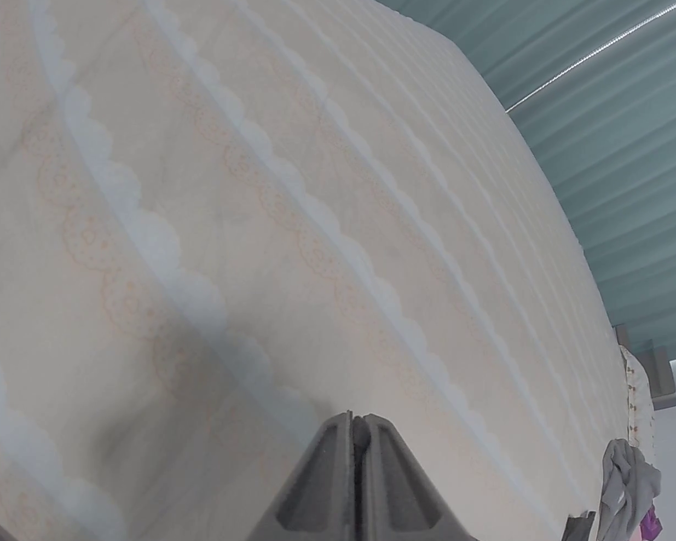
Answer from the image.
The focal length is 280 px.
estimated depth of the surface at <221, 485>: 8.4 cm.
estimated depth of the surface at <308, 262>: 13.9 cm.
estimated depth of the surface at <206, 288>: 10.7 cm.
